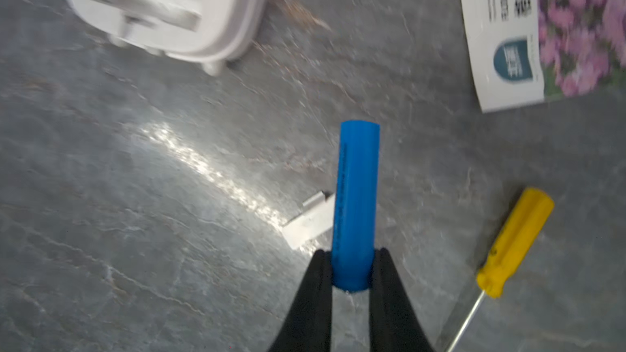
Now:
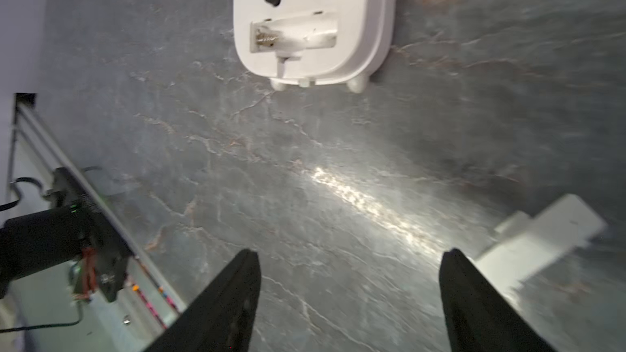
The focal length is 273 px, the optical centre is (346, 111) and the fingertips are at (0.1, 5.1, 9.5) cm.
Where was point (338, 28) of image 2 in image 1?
[202, 12]
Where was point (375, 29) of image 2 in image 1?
[239, 26]
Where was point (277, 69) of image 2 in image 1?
[121, 28]
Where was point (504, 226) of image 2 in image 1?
[308, 202]
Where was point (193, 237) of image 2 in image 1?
out of view
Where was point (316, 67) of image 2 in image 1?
[170, 42]
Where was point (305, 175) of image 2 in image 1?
[135, 140]
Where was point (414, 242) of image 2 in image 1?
[239, 210]
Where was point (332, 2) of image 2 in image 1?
out of view
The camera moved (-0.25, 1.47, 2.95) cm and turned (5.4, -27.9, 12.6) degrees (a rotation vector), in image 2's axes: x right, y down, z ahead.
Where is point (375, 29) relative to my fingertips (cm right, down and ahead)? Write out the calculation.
Same point in image 1: (239, 26)
Lens distortion: small
Corrected for the turn = (239, 26) rotated by (-5.4, 27.9, -12.6) degrees = (365, 68)
Shift in y = 68 - 29 = 39 px
Pixels from centre = 68 - 111 = -43 px
Depth = (focal length × move down - pixels from centre × move ahead) / shift = (273 × 1.47 - (-43) × 2.95) / 39 = (401.31 - (-126.85)) / 39 = 528.16 / 39 = 13.5 cm
Right of the camera ≈ 1.4 cm
Down from the camera ≈ -3.8 cm
From the fingertips = (right, down, depth) - fingertips = (1.4, -3.8, 13.5) - (0.1, 5.1, 9.5) = (1.3, -8.9, 4.0) cm
Between the fingers? no
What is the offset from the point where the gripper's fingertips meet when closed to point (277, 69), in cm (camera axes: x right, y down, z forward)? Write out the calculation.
Same point in image 1: (121, 28)
Lens distortion: small, but non-square pixels can throw off triangulation
Depth ≈ 14.8 cm
Right of the camera = (x - centre x) × depth / focal length = (277 - 346) × 14.8 / 273 = -3.7 cm
Down from the camera = (y - centre y) × depth / focal length = (69 - 111) × 14.8 / 273 = -2.3 cm
From the fingertips = (right, down, depth) - fingertips = (-3.7, -2.3, 14.8) - (0.1, 5.1, 9.5) = (-3.8, -7.4, 5.3) cm
Between the fingers? no
